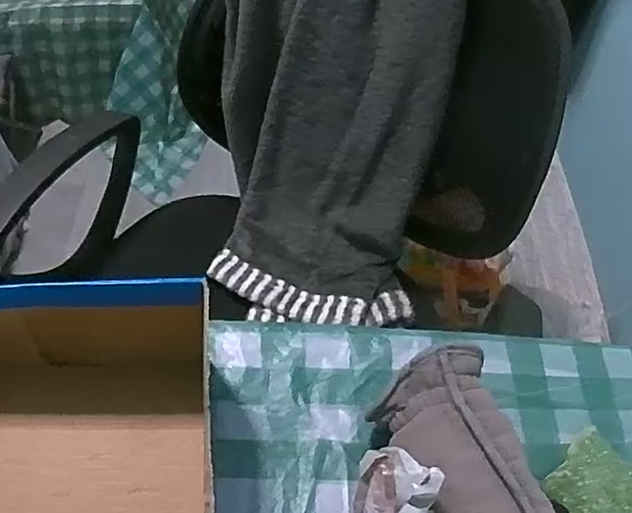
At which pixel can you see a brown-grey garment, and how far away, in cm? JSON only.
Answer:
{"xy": [484, 473], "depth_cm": 35.6}

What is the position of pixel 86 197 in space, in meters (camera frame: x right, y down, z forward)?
(-0.567, -0.167, 1.448)

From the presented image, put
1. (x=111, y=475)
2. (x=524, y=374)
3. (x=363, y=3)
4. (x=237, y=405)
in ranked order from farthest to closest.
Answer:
1. (x=363, y=3)
2. (x=524, y=374)
3. (x=237, y=405)
4. (x=111, y=475)

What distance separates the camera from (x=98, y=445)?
15.47 inches

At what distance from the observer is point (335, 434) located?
42.6cm

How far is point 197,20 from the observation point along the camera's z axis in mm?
668

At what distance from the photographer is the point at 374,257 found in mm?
753

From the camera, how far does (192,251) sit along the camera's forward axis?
0.785 metres

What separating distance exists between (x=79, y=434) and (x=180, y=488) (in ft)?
0.283

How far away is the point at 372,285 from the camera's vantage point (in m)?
0.744

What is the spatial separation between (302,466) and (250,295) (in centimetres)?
35.5

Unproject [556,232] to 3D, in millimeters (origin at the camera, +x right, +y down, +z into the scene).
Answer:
(460, -64, 1096)

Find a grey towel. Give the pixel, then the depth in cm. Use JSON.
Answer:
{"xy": [337, 90], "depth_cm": 66.9}

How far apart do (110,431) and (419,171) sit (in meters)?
0.447

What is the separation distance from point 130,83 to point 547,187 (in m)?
1.026

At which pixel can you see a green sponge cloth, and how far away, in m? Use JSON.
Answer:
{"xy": [602, 497], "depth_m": 0.409}

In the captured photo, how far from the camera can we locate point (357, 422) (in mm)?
435

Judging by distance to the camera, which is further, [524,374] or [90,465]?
[524,374]

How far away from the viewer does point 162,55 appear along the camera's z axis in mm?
1453

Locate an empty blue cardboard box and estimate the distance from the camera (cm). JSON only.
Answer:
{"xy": [42, 492], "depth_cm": 36.6}
